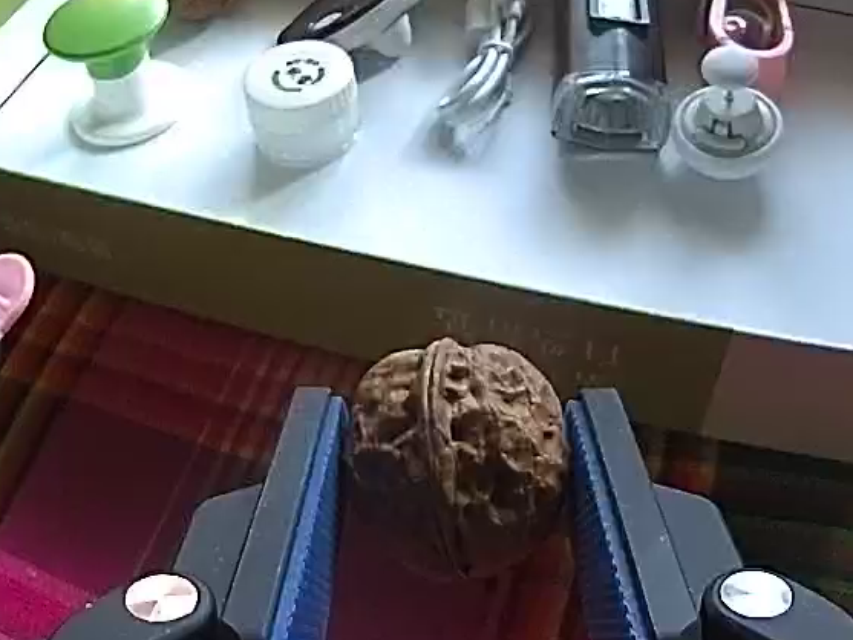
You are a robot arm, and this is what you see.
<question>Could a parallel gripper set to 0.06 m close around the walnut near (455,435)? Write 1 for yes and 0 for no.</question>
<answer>1</answer>
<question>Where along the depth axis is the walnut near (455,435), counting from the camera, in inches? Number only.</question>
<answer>4.1</answer>
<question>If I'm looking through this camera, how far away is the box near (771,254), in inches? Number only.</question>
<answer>7.7</answer>
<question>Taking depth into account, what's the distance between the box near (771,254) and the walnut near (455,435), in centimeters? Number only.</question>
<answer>11.4</answer>
